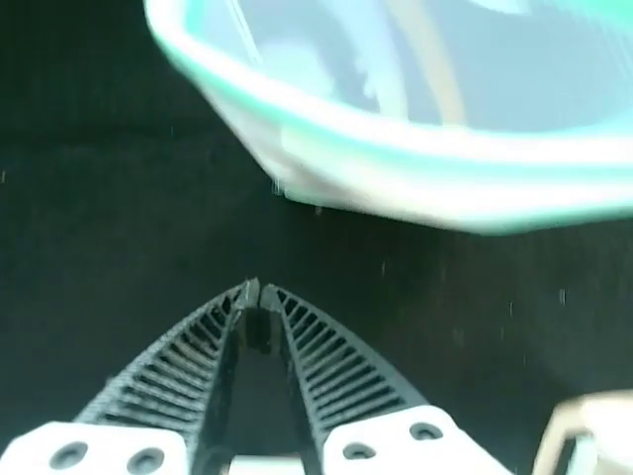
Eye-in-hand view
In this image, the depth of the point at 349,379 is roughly nine centimetres.
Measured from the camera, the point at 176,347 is ten centimetres away.
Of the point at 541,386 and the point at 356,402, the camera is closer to the point at 356,402.
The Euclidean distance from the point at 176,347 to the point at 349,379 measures four centimetres.
